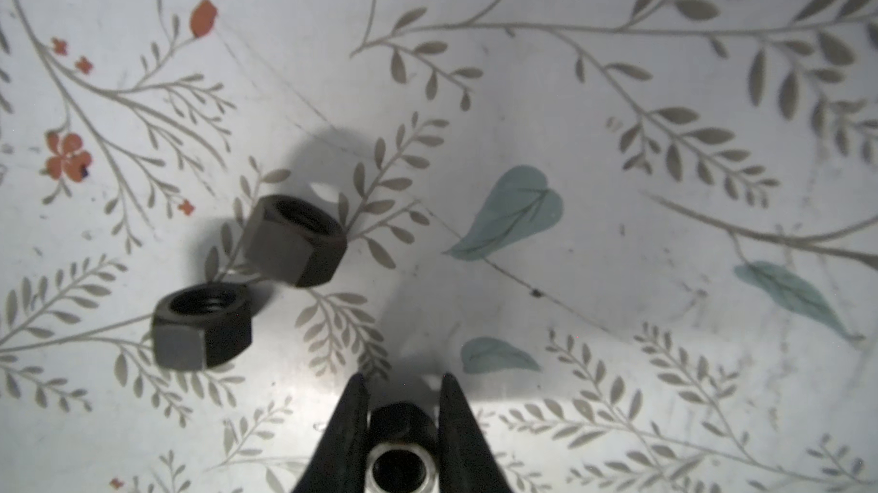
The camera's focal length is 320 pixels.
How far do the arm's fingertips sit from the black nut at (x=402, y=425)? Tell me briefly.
My estimate: 1.0 cm.
